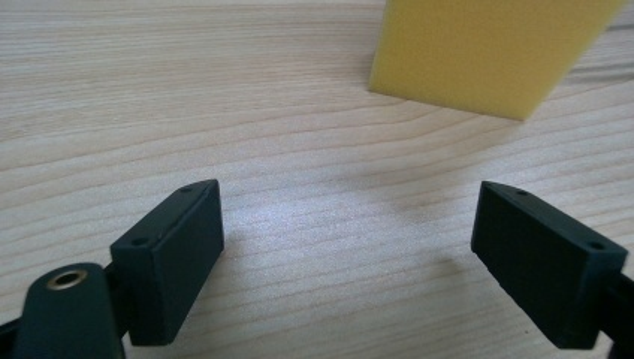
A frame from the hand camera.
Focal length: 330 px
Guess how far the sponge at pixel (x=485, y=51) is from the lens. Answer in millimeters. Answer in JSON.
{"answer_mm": 117}
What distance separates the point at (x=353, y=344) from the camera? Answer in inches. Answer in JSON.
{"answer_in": 3.7}
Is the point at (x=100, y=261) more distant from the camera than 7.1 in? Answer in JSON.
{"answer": false}
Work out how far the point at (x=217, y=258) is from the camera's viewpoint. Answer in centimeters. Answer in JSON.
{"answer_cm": 10.2}
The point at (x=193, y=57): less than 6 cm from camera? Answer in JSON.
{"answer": false}
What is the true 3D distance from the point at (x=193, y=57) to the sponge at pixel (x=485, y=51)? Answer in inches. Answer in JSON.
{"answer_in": 4.9}
